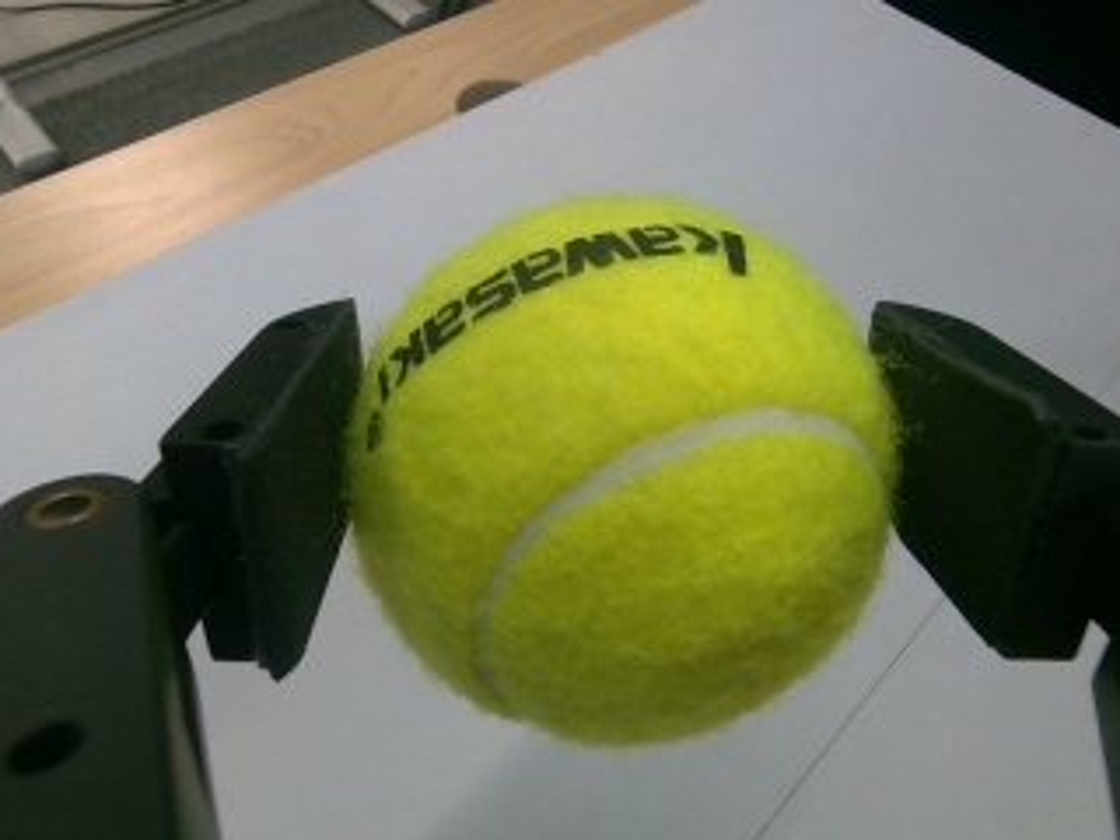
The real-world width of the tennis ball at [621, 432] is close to 6.7 centimeters.
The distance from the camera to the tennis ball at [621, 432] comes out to 7.7 centimeters.
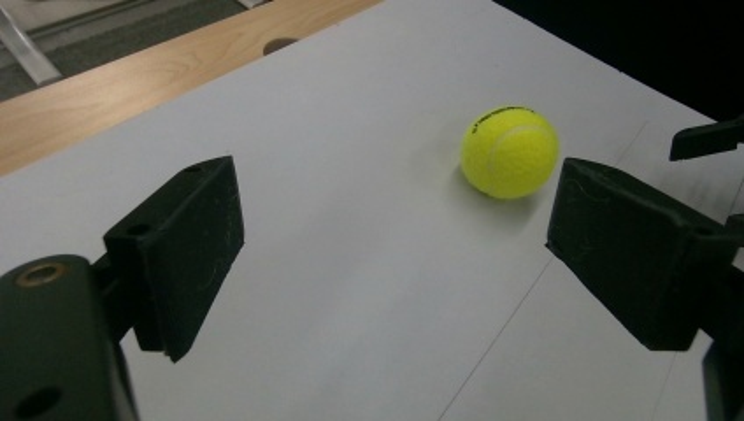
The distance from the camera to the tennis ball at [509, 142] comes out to 24.7 centimeters.
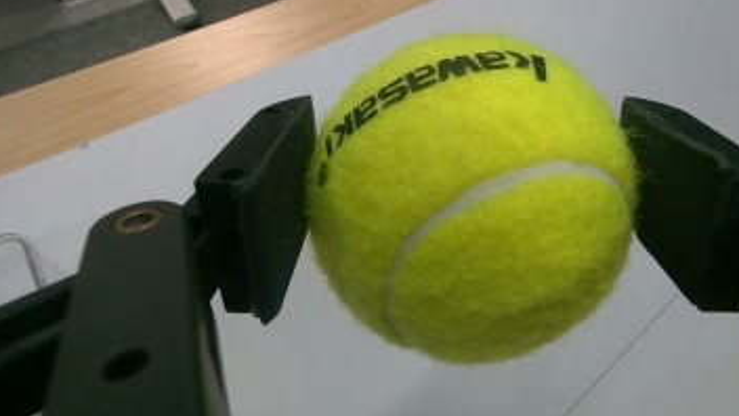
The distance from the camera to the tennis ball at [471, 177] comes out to 7.7 centimeters.
